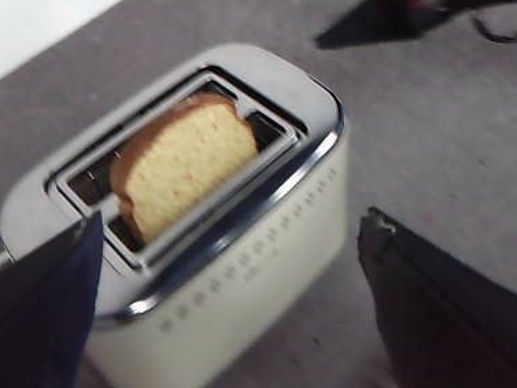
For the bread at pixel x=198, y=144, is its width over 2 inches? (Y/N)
Y
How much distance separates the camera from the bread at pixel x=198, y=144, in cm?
41.5 centimetres
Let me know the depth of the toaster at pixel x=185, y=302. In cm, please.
39.8 centimetres
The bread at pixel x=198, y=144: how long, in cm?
9.9 centimetres
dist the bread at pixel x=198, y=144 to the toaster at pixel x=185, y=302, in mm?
101 millimetres
